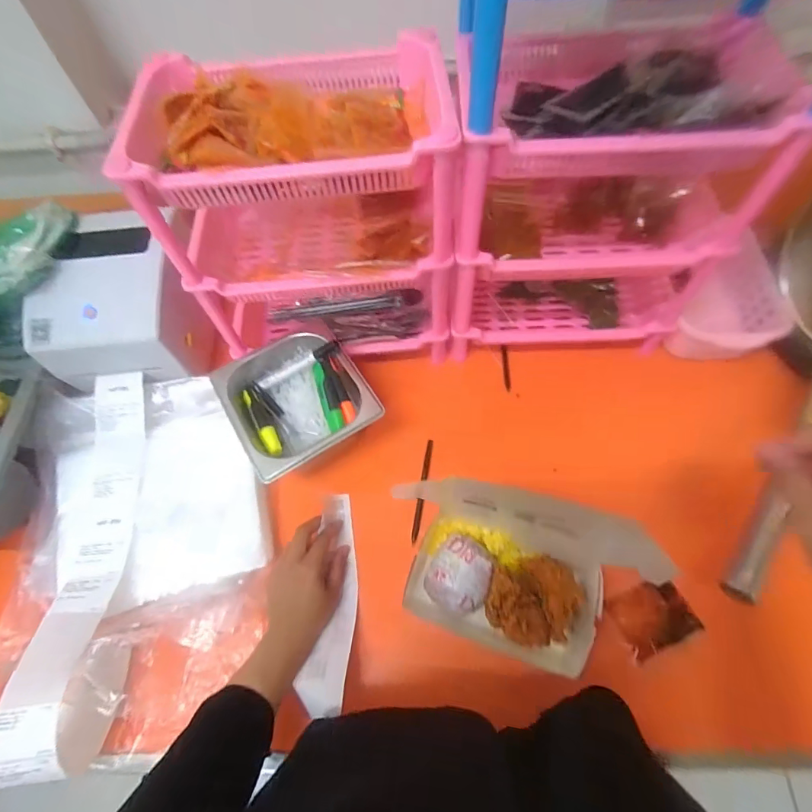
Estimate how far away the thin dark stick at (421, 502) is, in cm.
58.6
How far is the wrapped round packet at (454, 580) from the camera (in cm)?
49.9
